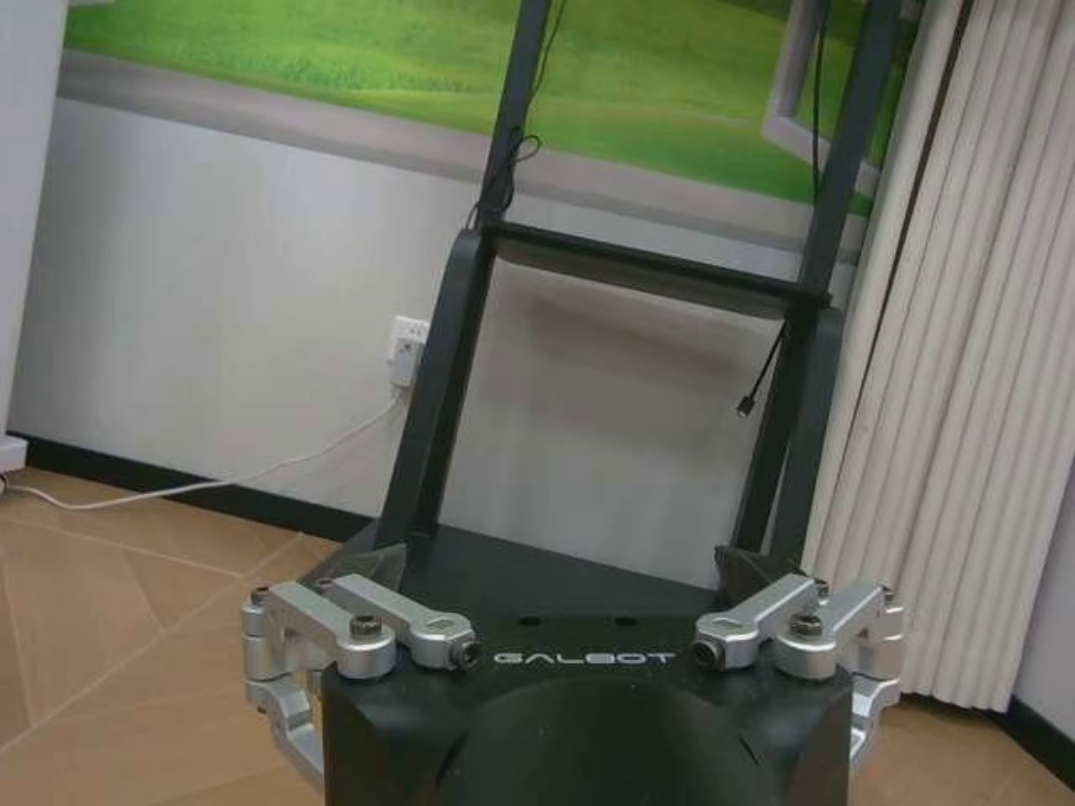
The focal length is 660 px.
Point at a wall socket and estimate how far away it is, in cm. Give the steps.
Location: (409, 331)
Edge pixels: (398, 387), (412, 319)
Size in the image = √((412 - 398)² + (387 - 319)²) = 69 px
Real size ≈ 12.5 cm
Depth = focal length · real size / size in the image = 660 · 12.5 / 69 = 119.6 cm
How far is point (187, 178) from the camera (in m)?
1.183
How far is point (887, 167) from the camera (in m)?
1.027
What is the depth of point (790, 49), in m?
1.104
